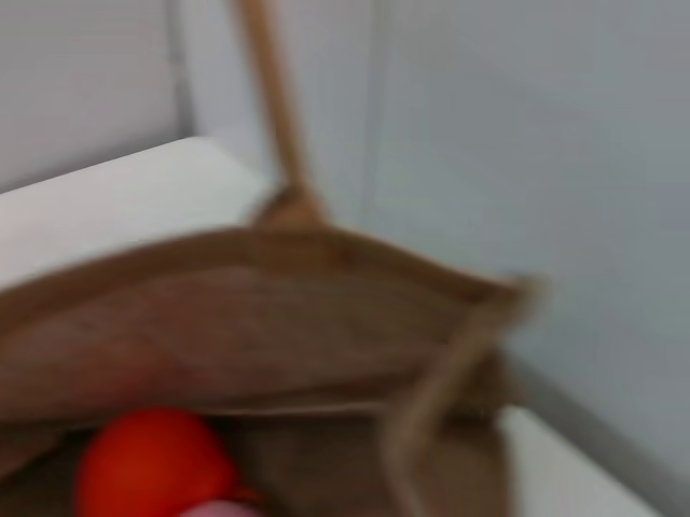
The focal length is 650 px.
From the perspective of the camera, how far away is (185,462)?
1.210ft

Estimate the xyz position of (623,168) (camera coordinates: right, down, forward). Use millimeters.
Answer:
(153, -52, 371)

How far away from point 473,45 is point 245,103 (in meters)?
0.366

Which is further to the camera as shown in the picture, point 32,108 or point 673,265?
point 32,108

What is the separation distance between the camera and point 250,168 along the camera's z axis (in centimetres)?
78.7

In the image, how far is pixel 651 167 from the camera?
35.7 cm

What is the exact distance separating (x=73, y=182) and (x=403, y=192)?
17.03 inches

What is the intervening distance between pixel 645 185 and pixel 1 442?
408mm

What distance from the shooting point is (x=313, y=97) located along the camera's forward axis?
60.8 cm

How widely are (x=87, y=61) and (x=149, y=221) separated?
21.1cm

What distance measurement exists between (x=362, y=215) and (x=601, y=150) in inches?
10.73

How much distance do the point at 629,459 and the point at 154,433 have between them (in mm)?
319

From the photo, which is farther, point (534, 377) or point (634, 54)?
point (534, 377)

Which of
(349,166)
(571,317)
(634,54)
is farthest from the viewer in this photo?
(349,166)

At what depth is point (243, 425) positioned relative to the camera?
0.434m

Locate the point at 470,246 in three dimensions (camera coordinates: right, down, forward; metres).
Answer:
(0.092, -0.011, 0.506)

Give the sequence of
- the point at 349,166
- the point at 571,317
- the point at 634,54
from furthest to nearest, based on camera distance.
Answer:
the point at 349,166 > the point at 571,317 > the point at 634,54

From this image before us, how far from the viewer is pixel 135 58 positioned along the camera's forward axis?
2.613 feet

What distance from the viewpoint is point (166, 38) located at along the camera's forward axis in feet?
2.653

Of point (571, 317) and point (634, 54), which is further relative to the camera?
point (571, 317)

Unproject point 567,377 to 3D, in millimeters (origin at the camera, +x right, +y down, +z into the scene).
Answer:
(157, 86, 478)

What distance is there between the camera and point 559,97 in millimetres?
390

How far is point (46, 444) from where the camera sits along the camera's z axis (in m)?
0.412
